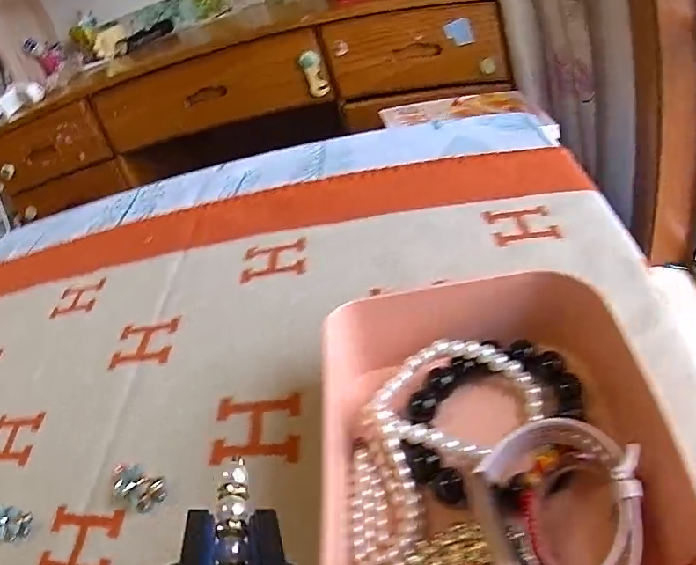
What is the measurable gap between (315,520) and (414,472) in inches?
1.87

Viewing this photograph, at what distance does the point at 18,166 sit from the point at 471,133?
3.484 ft

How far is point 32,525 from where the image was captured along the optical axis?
230 millimetres

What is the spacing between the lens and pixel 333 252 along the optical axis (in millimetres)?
372

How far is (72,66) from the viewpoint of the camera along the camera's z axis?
128.3 centimetres

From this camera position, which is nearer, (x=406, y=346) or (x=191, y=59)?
(x=406, y=346)

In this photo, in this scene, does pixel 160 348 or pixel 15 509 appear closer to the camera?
pixel 15 509

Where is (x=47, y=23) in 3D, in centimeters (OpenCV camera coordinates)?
(-84.0, -84.4, 132.7)

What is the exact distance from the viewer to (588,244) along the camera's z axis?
32.6cm

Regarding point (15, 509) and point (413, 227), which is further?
point (413, 227)

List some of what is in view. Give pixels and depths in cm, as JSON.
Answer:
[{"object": "white watch", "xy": [570, 509], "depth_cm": 19.0}, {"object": "pink jewelry box", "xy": [336, 341], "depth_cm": 24.1}, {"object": "flower", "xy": [10, 523], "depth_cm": 22.6}]

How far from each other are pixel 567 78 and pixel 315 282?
0.808 m

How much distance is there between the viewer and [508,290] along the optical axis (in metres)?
0.248

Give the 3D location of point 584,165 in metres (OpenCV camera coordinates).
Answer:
(0.484, -0.250, 1.002)

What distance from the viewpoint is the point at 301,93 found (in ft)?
3.285

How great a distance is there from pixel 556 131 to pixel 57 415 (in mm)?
722

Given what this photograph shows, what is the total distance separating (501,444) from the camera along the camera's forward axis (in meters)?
0.184

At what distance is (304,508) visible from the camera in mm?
218
